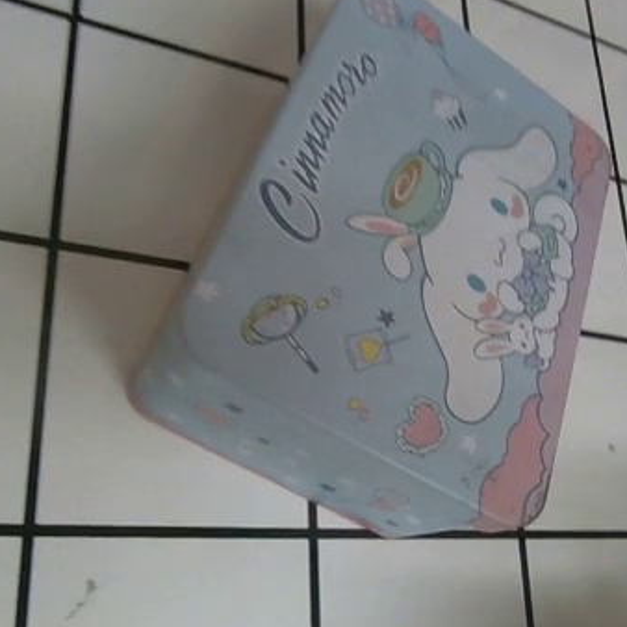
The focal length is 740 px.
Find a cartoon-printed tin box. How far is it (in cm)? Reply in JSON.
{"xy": [366, 340], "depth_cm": 21.7}
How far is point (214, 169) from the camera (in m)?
0.300
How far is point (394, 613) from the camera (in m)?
0.280
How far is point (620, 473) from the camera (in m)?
0.355
